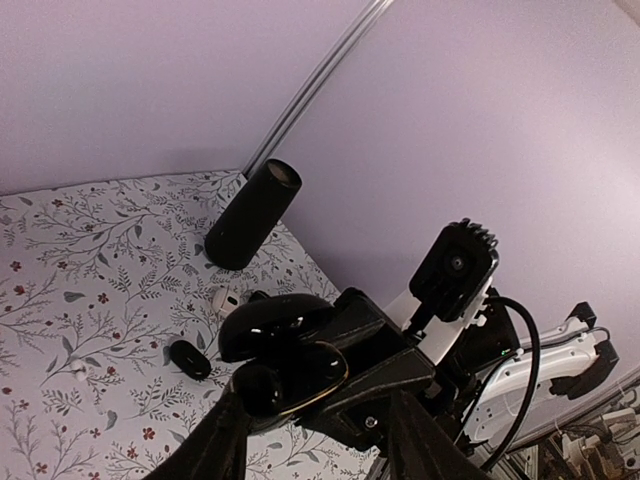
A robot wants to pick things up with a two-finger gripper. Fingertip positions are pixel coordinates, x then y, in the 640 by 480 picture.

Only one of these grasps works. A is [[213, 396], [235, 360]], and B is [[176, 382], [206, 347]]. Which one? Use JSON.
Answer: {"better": "B", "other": "misses"}

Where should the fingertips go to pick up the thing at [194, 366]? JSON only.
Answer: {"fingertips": [[163, 365], [210, 355]]}

